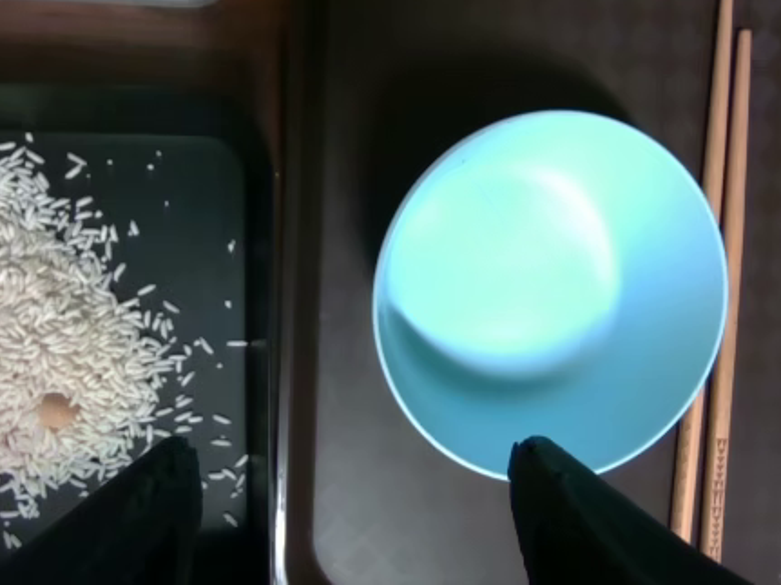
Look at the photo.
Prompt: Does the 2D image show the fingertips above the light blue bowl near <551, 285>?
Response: nope

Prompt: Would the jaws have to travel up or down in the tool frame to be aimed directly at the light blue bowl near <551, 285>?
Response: down

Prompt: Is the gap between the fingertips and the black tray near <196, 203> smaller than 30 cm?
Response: yep

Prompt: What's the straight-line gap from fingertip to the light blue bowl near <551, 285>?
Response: approximately 159 mm

